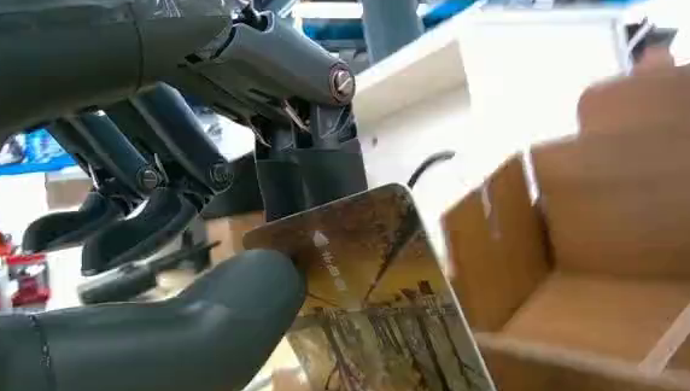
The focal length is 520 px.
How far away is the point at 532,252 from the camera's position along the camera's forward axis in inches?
8.10

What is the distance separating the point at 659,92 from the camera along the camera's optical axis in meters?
0.19

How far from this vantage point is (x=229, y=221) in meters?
0.96

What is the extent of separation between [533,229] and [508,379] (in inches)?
4.58

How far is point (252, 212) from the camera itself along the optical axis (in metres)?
0.97

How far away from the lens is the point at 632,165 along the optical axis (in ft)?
0.57

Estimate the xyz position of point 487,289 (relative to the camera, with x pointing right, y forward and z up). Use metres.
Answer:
(0.052, 0.195, -0.035)

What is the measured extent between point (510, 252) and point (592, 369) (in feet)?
0.39

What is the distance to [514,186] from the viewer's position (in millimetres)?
207

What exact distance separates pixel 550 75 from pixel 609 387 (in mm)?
432

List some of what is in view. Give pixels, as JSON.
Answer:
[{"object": "box", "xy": [635, 264]}, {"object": "yellow-brown picture card", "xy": [379, 319]}]

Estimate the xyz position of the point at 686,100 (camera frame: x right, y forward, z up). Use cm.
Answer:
(11.4, 18.0, 3.2)

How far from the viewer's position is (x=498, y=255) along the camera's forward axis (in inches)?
7.85

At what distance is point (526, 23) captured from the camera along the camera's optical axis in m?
0.46
